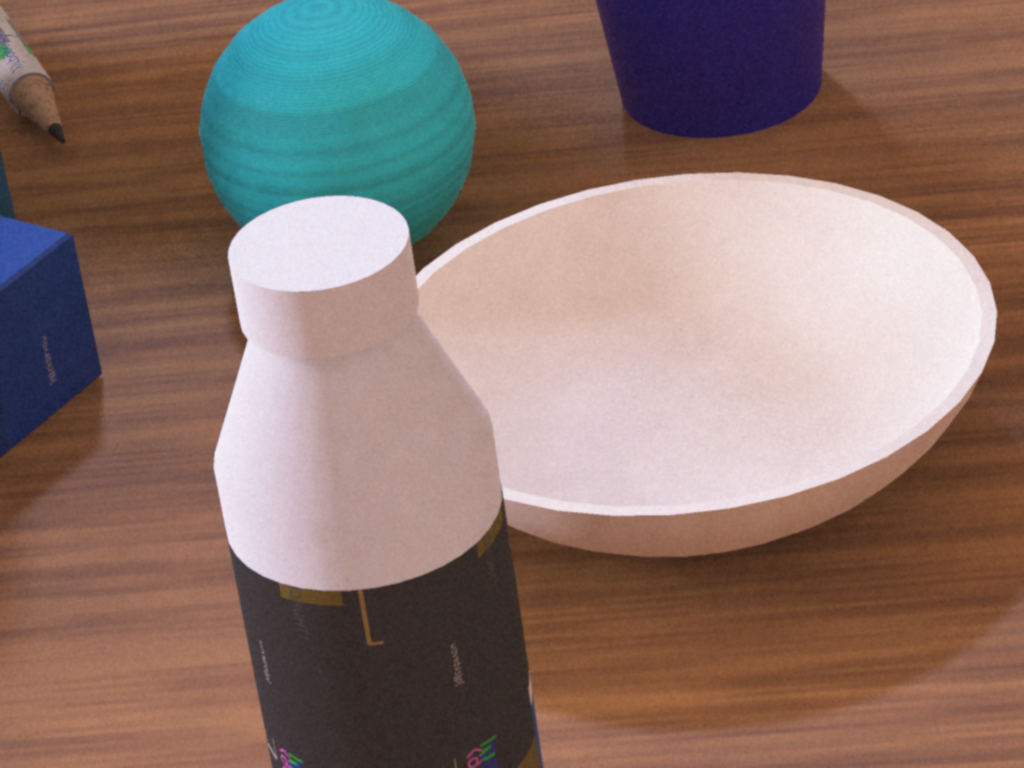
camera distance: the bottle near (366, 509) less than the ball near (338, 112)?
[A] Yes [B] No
[A] Yes
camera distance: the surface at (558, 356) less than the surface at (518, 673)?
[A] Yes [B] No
[B] No
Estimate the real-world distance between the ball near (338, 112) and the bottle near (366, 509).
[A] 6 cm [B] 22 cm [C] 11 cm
[B] 22 cm
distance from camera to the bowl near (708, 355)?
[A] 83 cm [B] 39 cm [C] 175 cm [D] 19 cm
[A] 83 cm
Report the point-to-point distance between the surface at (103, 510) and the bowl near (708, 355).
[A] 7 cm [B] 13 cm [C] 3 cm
[B] 13 cm
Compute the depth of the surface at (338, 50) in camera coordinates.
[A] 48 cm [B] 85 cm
[B] 85 cm
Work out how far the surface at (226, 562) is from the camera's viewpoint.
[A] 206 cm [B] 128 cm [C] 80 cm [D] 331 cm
[C] 80 cm
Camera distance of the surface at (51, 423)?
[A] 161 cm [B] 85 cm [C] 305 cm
[B] 85 cm
